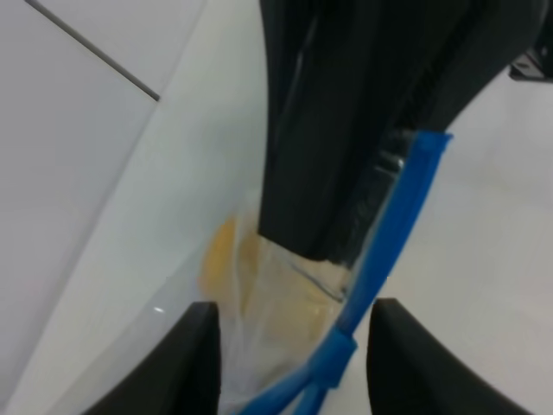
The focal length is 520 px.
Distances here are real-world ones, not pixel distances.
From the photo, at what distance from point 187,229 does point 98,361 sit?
12.7 centimetres

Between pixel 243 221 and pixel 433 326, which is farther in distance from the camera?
pixel 243 221

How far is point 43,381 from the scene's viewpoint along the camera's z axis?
46.7cm

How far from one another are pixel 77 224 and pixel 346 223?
46.6 centimetres

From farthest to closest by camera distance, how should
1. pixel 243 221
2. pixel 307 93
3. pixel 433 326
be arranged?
1. pixel 243 221
2. pixel 433 326
3. pixel 307 93

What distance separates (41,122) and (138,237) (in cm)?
13.1

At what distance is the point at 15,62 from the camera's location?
0.44m

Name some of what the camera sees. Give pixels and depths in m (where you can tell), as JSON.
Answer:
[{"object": "yellow pear", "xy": [232, 270]}, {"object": "blue zip strip", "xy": [393, 226], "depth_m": 0.096}]

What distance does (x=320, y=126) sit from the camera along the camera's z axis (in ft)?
0.33

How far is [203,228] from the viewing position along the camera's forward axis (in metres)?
0.42

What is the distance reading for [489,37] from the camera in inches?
3.83

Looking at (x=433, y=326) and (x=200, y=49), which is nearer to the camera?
(x=433, y=326)

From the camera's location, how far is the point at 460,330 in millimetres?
241

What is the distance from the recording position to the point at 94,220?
532mm

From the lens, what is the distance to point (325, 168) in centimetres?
10.1

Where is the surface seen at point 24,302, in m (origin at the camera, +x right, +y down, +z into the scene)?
(-0.234, 0.091, 0.495)

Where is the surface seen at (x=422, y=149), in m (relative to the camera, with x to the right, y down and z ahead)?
(0.026, -0.010, 0.095)

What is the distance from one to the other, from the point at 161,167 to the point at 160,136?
0.167 ft
